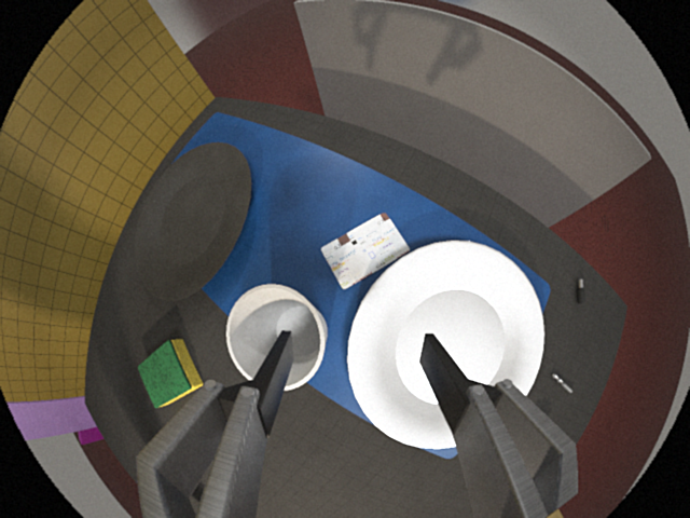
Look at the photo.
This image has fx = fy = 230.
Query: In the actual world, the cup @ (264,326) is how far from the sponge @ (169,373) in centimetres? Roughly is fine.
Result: Roughly 17cm.
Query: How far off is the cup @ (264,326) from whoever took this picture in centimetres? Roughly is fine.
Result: Roughly 22cm.
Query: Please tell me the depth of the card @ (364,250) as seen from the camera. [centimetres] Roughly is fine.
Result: Roughly 25cm.
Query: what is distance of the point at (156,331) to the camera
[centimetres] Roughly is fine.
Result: Roughly 26cm.
